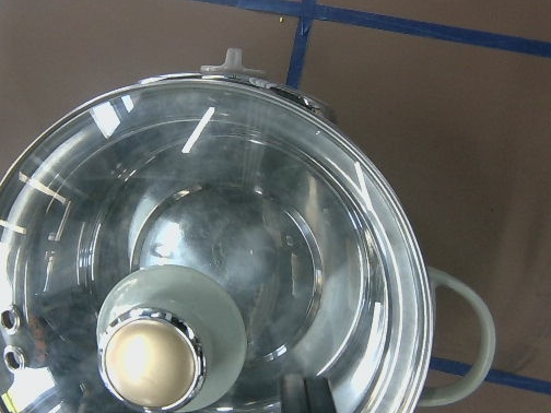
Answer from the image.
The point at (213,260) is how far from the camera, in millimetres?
322 millimetres
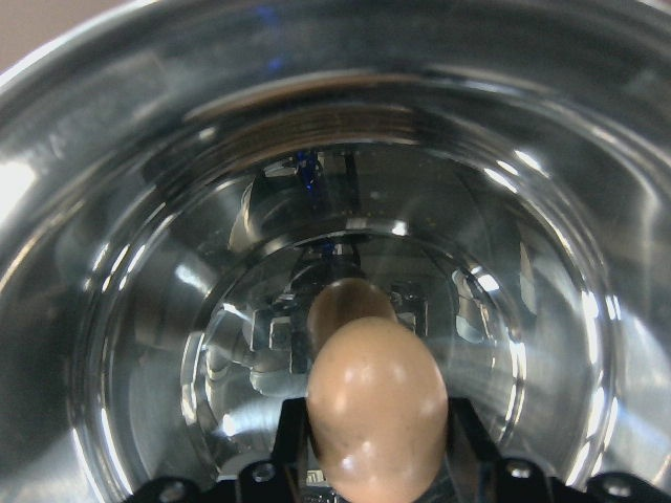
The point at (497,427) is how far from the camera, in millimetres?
204 millimetres
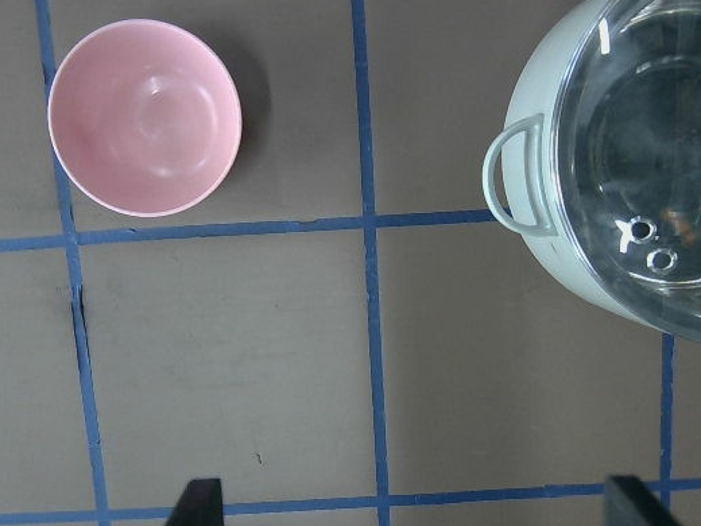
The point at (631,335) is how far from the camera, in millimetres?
503 millimetres
